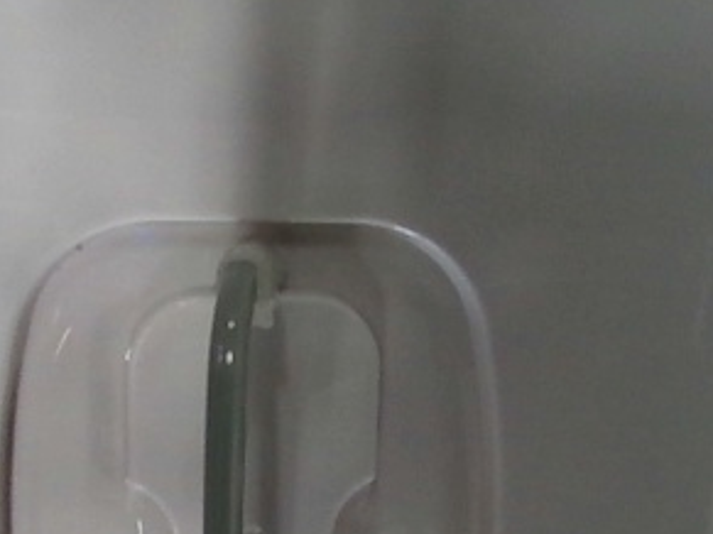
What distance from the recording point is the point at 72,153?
174 mm

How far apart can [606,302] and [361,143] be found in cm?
6.0

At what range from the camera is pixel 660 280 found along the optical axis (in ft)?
0.650

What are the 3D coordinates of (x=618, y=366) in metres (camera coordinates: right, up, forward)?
(0.053, -0.020, 0.198)

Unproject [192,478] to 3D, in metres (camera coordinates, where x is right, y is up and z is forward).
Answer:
(-0.032, -0.041, 0.182)

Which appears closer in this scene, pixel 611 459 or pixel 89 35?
pixel 89 35

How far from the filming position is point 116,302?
0.177m

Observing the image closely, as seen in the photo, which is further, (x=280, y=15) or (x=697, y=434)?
(x=697, y=434)

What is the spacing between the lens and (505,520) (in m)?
0.197

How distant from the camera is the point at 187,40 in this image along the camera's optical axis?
17.5 centimetres

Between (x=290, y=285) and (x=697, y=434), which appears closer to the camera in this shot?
(x=290, y=285)

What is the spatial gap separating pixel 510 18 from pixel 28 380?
0.378 ft

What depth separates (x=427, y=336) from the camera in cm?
19.0

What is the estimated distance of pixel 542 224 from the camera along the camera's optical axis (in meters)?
0.192

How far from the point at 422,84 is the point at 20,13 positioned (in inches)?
2.98

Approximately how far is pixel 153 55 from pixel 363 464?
0.089 meters

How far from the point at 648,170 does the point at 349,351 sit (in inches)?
2.74

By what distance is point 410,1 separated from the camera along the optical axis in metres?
0.181

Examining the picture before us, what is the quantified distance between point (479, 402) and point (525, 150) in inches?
2.00

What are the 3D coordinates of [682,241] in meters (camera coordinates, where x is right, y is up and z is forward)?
(0.065, 0.005, 0.198)

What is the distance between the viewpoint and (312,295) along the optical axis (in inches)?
7.26
